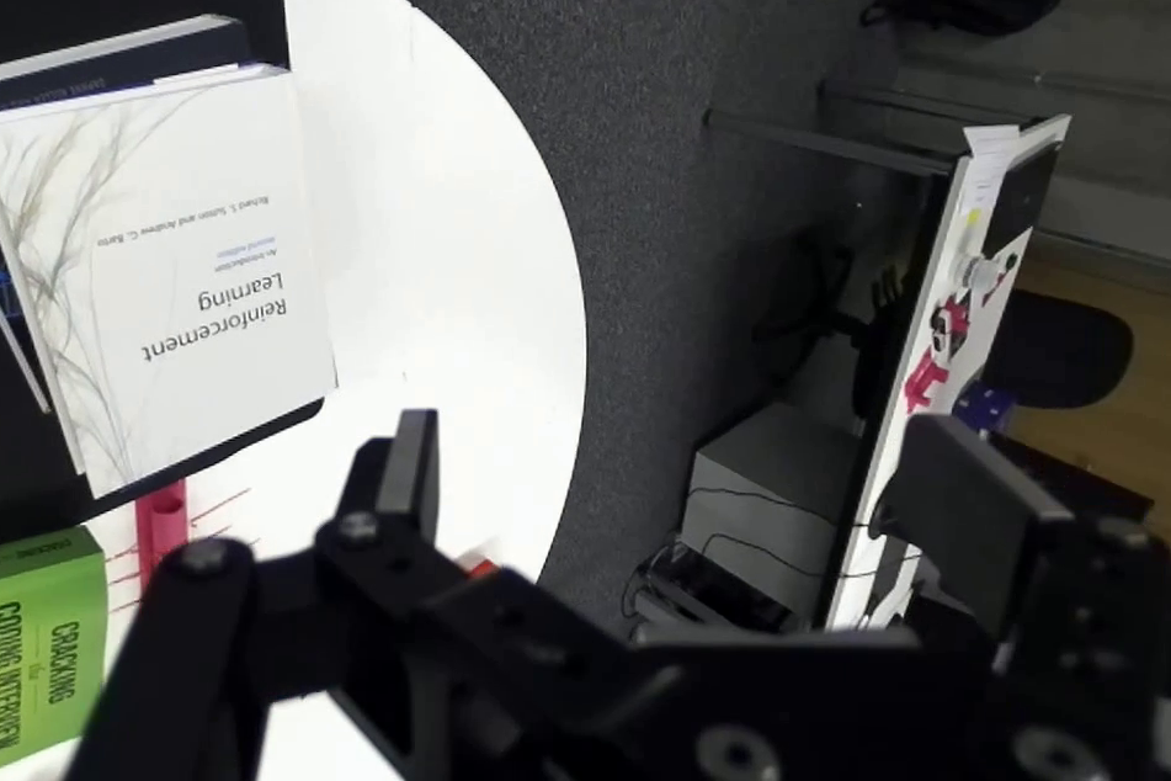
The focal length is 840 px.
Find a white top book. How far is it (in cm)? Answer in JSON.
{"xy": [144, 179], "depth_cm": 48.3}
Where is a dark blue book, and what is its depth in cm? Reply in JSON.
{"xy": [198, 43], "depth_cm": 55.6}
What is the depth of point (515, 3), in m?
1.748
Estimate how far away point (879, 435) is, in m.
2.249
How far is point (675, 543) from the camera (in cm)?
320.7
